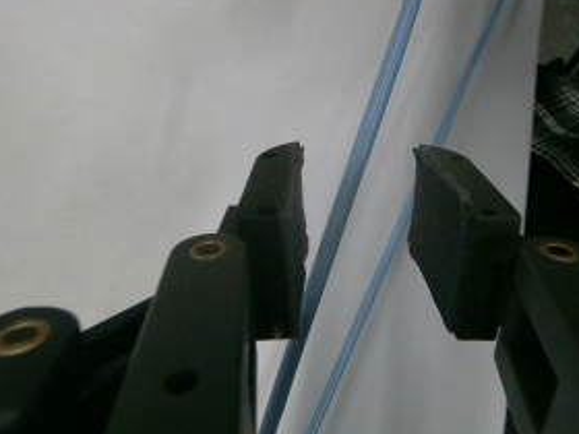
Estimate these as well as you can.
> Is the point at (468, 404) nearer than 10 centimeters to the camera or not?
no
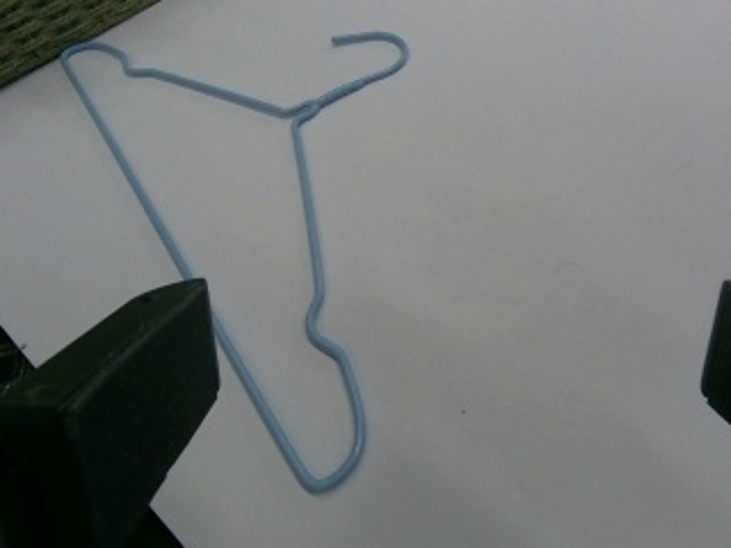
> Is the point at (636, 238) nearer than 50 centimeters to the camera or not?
yes
